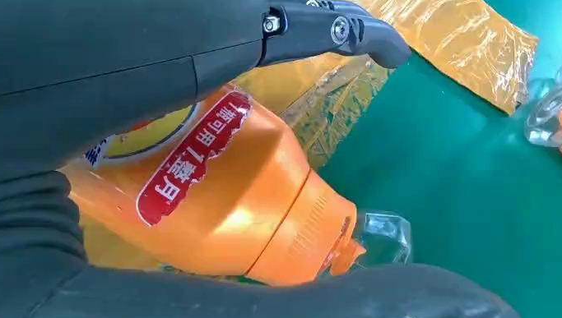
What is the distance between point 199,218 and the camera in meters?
0.115

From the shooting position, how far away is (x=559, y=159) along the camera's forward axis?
10.21 inches

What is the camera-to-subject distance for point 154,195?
11.6 centimetres

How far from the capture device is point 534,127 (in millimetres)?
254

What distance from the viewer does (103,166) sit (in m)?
0.116

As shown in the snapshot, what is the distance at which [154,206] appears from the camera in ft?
0.382

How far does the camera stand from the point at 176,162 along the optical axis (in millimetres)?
116
